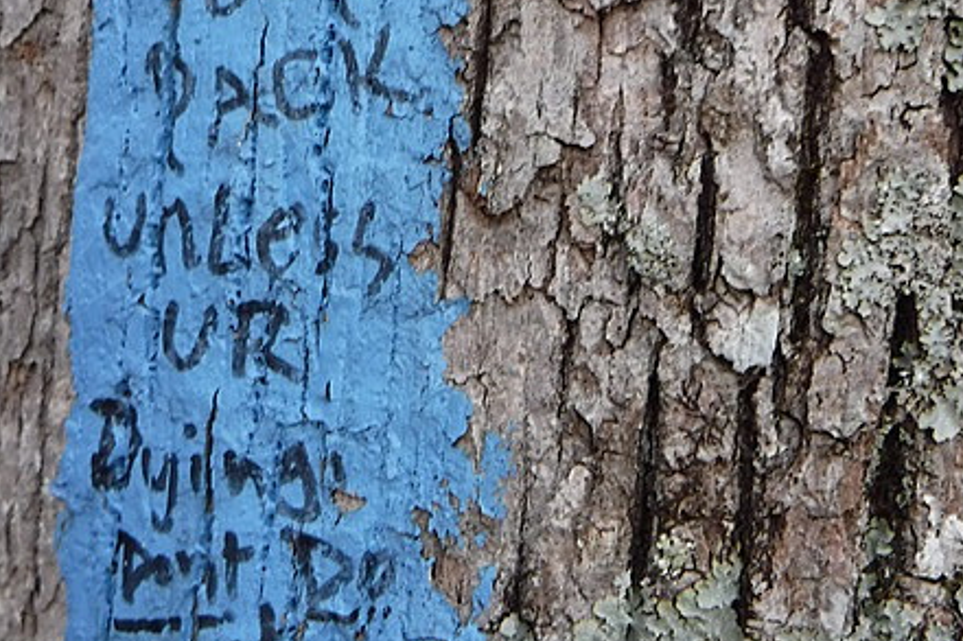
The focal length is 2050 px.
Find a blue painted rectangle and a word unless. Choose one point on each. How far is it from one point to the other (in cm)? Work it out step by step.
Blue painted rectangle: pixel (276, 232), depth ≈ 29.3 cm
Word unless: pixel (244, 237), depth ≈ 29.5 cm
Gap in the image plane ≈ 0.5 cm
Depth gap = 29.5 - 29.3 = 0.2 cm
Distance = √(gap in the image plane² + depth gap²) = √(0.5² + 0.2²) = 0.5 cm
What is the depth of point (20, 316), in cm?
31.2
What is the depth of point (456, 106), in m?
0.29
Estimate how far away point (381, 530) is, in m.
0.29
